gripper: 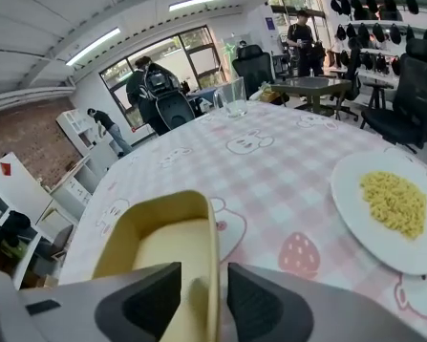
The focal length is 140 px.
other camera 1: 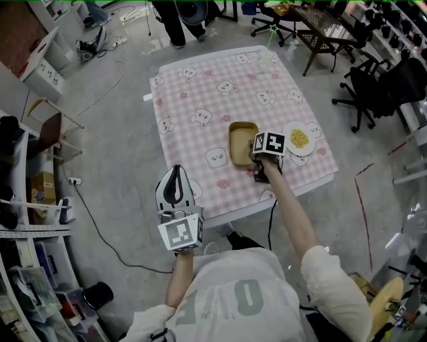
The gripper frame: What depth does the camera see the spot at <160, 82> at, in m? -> 1.31m
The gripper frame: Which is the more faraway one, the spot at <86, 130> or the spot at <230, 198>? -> the spot at <86, 130>
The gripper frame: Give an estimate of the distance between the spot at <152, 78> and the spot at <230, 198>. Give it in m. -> 1.59m
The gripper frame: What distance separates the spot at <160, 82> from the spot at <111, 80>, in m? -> 4.00m
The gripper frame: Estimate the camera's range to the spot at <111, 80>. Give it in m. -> 3.63m
